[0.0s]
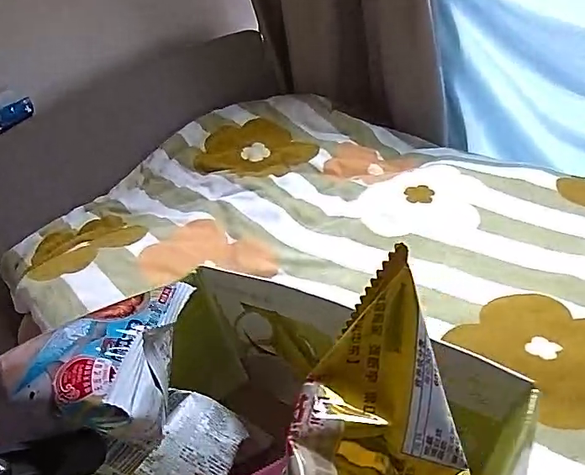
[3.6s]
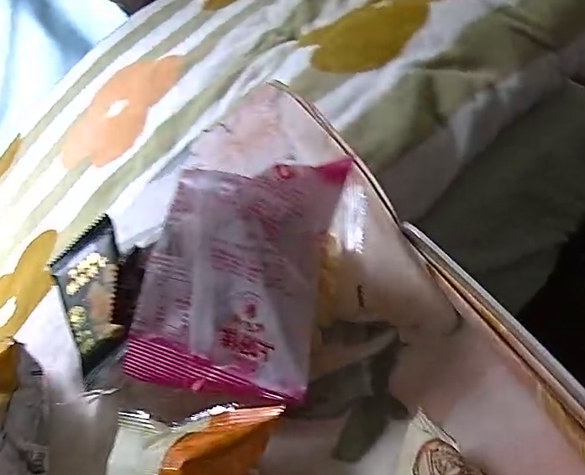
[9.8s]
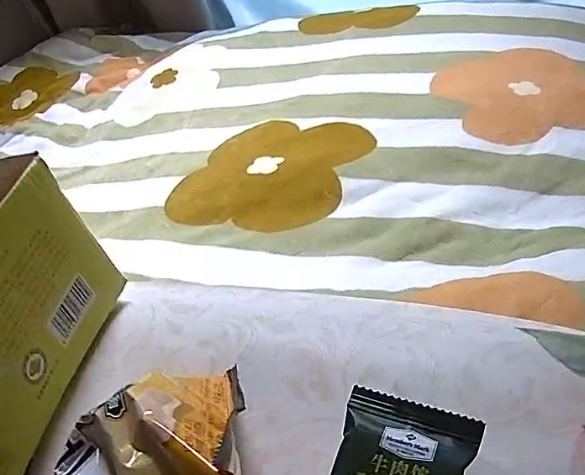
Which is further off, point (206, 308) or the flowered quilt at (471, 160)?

I'd go with the flowered quilt at (471, 160).

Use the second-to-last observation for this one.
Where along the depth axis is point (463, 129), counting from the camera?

It's roughly 49 cm from the lens.

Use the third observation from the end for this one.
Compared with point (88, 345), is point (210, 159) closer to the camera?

No.

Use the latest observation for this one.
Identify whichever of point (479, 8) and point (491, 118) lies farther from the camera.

Point (479, 8) is further away.

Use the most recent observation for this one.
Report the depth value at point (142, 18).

That's 155 cm.

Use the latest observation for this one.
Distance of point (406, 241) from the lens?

Depth: 58 cm.

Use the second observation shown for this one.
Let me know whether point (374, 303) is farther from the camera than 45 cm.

No.

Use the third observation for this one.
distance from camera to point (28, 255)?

It's roughly 28 cm from the lens.

